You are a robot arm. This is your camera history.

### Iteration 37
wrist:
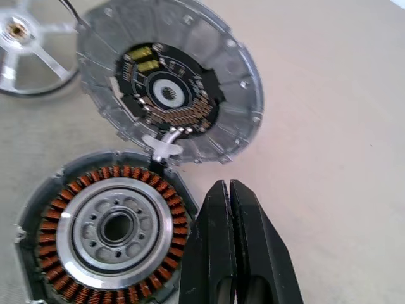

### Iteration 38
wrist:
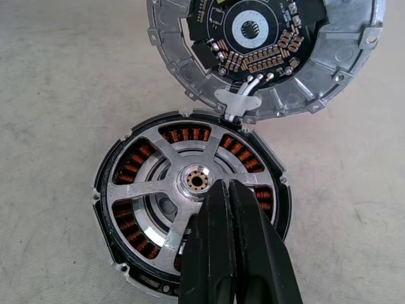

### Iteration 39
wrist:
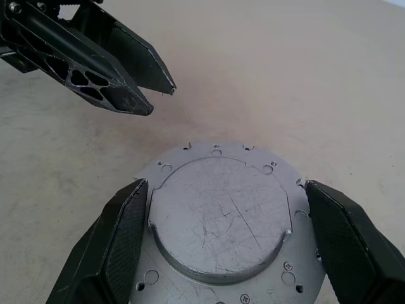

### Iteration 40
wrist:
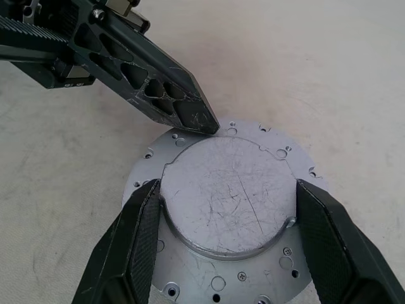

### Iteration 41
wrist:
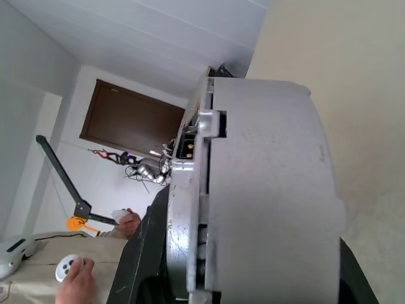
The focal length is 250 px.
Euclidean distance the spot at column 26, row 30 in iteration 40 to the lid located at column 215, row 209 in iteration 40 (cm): 9.5
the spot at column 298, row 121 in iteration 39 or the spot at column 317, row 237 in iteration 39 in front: spot at column 317, row 237 in iteration 39
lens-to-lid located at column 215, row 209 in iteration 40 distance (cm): 9.5
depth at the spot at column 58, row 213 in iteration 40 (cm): 13.2
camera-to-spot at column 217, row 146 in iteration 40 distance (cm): 11.1
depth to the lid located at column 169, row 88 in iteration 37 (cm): 10.4
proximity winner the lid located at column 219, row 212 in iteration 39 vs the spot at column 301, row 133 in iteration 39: lid located at column 219, row 212 in iteration 39
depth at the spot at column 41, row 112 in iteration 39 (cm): 17.3
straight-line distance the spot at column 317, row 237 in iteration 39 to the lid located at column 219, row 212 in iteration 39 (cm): 3.5
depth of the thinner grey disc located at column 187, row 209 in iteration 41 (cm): 6.1
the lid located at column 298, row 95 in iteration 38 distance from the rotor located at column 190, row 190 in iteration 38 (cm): 5.8
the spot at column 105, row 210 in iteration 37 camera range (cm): 11.9
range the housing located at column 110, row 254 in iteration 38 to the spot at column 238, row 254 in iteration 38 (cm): 5.1
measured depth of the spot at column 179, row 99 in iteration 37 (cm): 10.7
